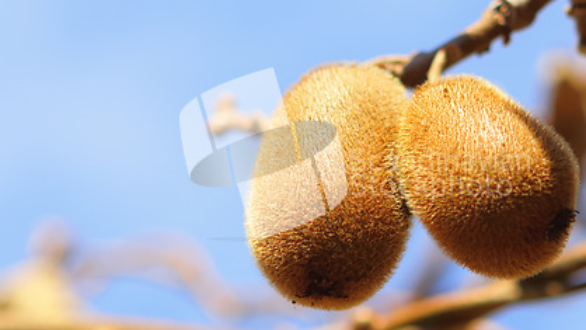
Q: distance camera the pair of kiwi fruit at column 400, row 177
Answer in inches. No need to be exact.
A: 11 inches.
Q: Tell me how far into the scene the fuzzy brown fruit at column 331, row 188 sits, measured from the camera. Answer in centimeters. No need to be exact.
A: 28 centimeters.
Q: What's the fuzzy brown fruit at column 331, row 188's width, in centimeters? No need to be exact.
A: 4 centimeters.
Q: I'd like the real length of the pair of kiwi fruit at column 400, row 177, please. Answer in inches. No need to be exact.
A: 3 inches.
